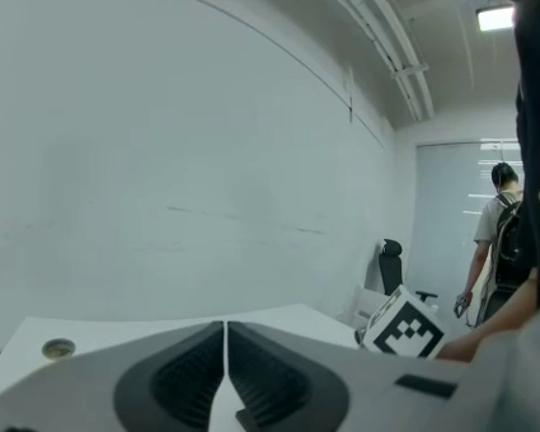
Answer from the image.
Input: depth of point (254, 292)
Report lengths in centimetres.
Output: I'd estimate 91.6 cm.
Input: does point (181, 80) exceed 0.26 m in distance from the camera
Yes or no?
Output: yes
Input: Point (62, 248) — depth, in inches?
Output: 15.0 in or so.
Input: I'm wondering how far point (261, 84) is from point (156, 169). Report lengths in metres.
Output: I'd say 0.703 m.
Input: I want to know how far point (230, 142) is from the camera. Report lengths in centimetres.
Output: I'd estimate 79.8 cm.
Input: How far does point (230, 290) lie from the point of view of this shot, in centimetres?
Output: Depth: 82.2 cm.
